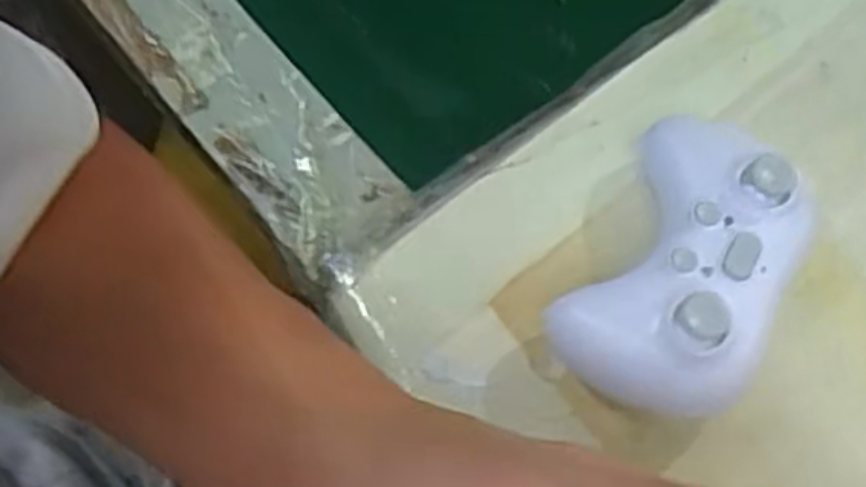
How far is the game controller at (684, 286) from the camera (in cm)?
35.9
